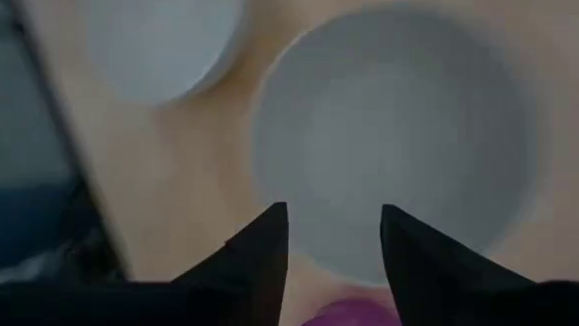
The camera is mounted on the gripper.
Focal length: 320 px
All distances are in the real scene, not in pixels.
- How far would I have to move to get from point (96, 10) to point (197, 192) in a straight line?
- 18.8 centimeters
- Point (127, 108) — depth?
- 36.4 centimeters
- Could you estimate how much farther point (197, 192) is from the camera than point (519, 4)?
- 11.7 centimeters
